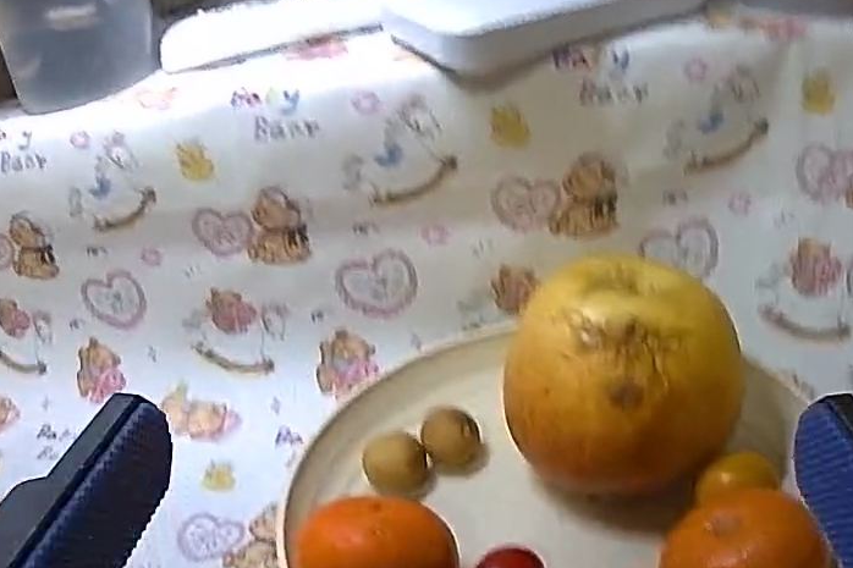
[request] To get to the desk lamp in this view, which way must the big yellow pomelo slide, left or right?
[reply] left
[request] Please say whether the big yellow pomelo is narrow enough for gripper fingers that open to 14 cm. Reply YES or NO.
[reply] YES
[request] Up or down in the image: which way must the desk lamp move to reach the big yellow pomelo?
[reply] down
